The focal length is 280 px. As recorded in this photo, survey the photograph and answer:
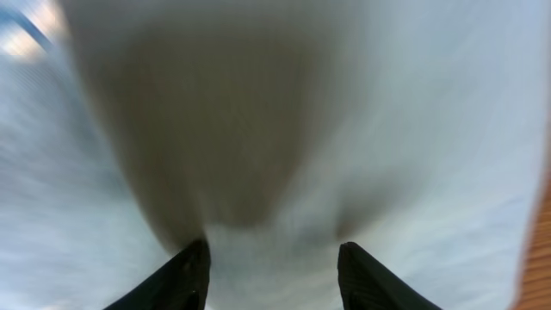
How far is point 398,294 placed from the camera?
0.194ft

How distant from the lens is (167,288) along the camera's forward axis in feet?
0.206

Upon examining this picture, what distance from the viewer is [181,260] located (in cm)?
7.5

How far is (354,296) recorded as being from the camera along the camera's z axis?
0.080 meters
